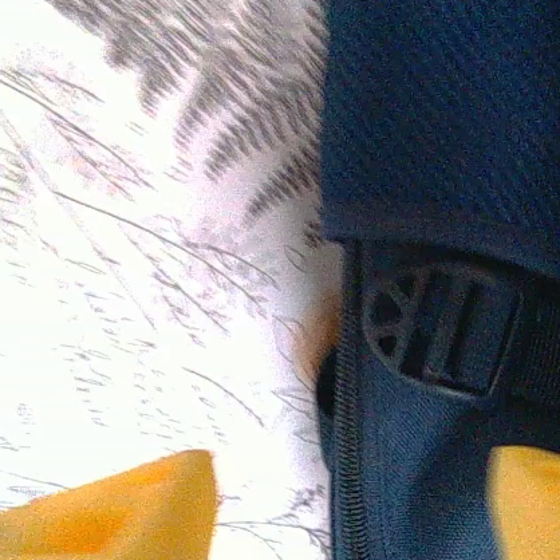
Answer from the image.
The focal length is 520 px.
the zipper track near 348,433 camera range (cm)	13.0
